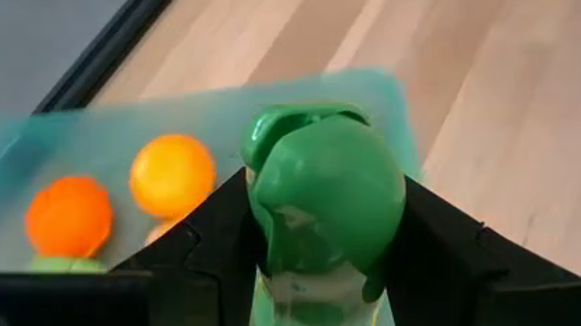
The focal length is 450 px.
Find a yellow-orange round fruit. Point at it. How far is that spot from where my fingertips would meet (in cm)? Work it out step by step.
Where the fingertips would meet: at (319, 191), depth ≈ 11.0 cm
Yellow-orange round fruit: at (172, 168), depth ≈ 27.0 cm
Forward = object depth − fingertip depth = 27.0 − 11.0 = 16.0 cm
Right of the fingertips ≈ -7.3 cm
Down from the fingertips ≈ 1.5 cm
Straight-line distance = √(forward² + right² + down²) = √(16.0² + (-7.3)² + 1.5²) = 17.7 cm
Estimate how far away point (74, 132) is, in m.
0.329
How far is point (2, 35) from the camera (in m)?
1.503
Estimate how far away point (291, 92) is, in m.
0.333
